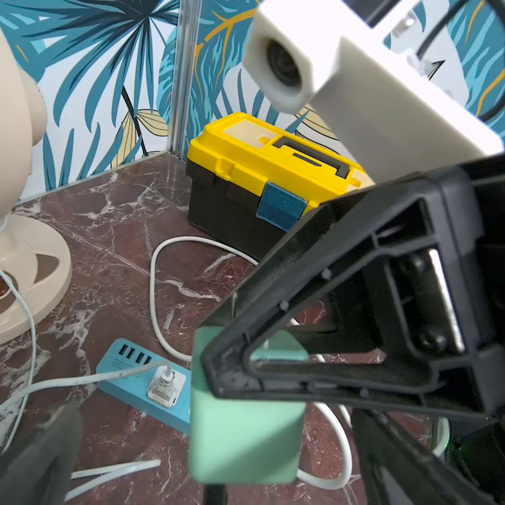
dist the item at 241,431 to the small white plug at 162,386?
242 mm
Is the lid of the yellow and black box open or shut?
Shut
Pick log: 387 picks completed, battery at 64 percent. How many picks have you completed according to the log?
387 picks
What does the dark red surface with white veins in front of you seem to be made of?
Marble or similar stone
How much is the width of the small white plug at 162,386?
34 mm
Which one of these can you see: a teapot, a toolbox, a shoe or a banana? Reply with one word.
Toolbox
